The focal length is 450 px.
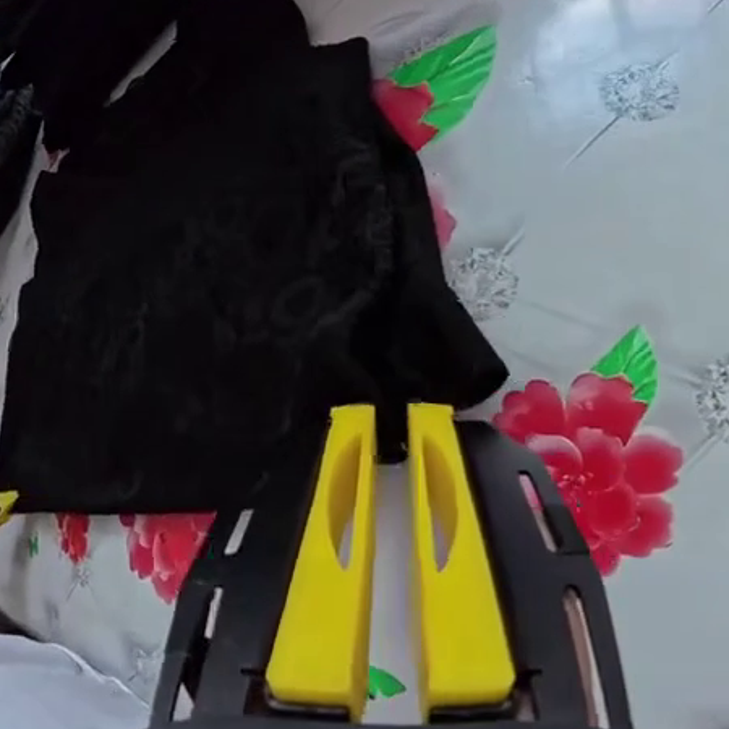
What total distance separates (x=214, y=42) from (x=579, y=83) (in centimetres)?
33.4

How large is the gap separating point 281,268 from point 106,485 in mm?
248

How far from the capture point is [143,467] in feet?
1.060

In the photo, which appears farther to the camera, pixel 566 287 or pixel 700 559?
pixel 566 287

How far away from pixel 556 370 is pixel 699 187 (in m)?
0.108

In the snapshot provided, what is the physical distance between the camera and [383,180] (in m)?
0.233

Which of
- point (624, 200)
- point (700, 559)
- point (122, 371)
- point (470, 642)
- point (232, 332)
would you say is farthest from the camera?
point (122, 371)

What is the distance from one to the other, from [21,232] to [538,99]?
0.808 metres

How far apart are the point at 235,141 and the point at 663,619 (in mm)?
393

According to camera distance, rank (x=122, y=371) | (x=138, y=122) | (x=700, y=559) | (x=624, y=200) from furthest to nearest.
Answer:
(x=138, y=122) → (x=122, y=371) → (x=624, y=200) → (x=700, y=559)

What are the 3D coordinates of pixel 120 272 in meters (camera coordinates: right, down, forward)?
(-0.222, -0.087, 0.380)

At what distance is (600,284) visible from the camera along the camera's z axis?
18.2cm

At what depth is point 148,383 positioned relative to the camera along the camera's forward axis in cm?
32.9

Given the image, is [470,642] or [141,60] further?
[141,60]

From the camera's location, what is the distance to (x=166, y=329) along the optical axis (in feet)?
1.070

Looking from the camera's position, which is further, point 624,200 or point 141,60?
point 141,60

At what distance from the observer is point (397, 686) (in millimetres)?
197

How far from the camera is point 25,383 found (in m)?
0.469

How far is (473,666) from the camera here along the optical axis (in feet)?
0.182

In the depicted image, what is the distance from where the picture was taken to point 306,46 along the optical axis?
0.295 m

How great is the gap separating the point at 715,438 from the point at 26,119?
1.060 metres

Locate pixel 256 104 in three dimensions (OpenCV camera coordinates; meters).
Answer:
(-0.081, -0.197, 0.311)

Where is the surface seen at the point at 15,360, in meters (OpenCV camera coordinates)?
(-0.452, -0.017, 0.490)
